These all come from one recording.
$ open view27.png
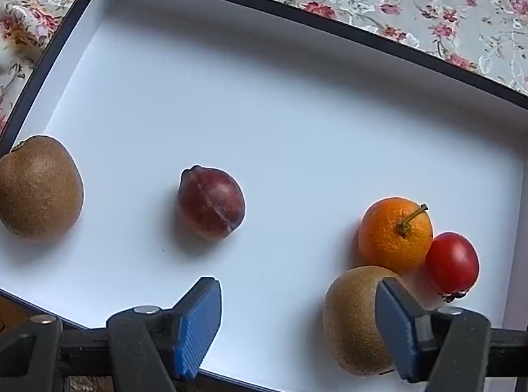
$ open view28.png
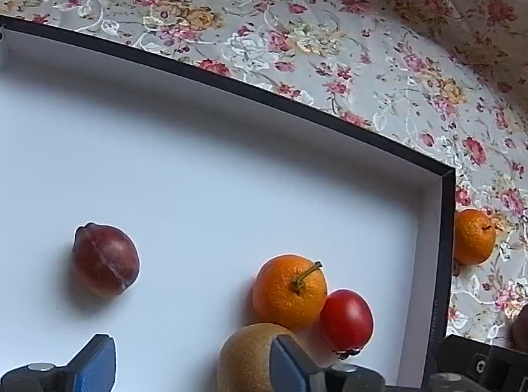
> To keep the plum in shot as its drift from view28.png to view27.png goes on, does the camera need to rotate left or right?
right
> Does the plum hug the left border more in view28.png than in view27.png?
yes
